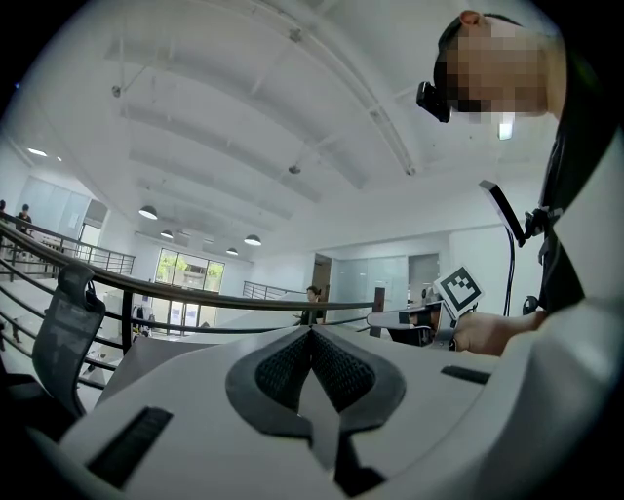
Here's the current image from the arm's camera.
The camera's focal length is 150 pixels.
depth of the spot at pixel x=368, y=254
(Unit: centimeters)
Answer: about 477.4 centimeters
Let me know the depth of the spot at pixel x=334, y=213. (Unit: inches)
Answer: about 152.7 inches
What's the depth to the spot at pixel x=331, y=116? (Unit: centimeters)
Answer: about 190.1 centimeters
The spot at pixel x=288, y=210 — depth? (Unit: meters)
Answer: about 5.271 meters
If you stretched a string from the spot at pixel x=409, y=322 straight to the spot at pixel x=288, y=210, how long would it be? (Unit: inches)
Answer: about 214.7 inches
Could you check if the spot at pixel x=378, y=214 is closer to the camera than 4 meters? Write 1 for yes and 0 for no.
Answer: 1
